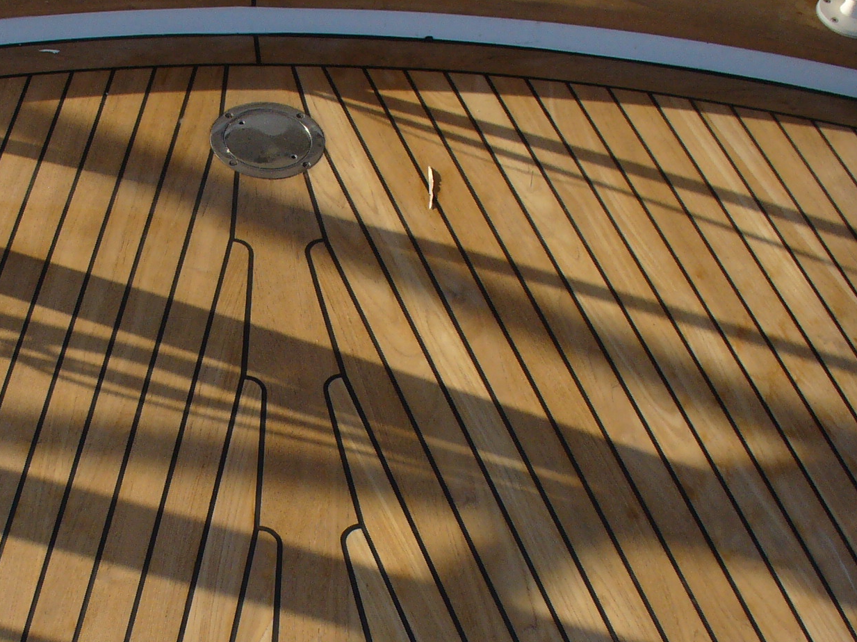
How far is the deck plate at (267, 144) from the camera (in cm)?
235.4
